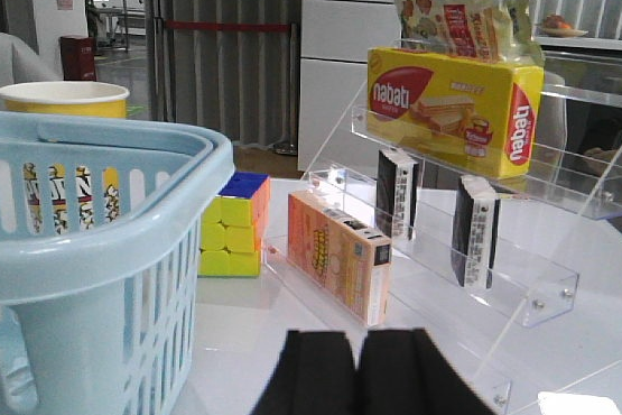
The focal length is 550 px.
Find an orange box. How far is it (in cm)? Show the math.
Pixel: (463, 111)
Edge pixels: (444, 161), (457, 56)
Size in the image = sqrt((457 - 444)^2 + (161 - 56)^2) = 106 px
True size ≈ 9.3 cm
Distance = focal length * true size / size in the image = 550 * 9.3 / 106 = 48.3 cm
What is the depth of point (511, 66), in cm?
44.5
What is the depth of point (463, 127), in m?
0.482
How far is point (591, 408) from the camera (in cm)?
42.4
